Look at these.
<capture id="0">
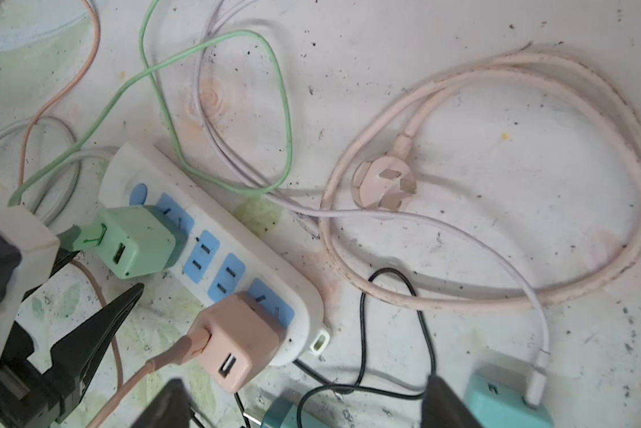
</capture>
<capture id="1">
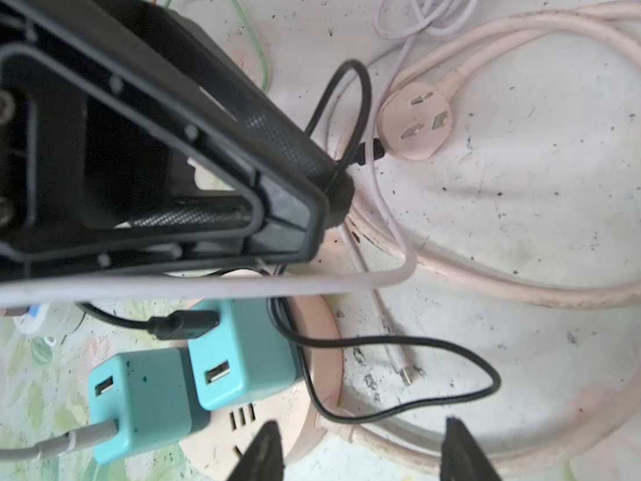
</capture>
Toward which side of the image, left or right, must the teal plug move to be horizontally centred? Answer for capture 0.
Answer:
left
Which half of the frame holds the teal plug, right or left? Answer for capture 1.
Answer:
left
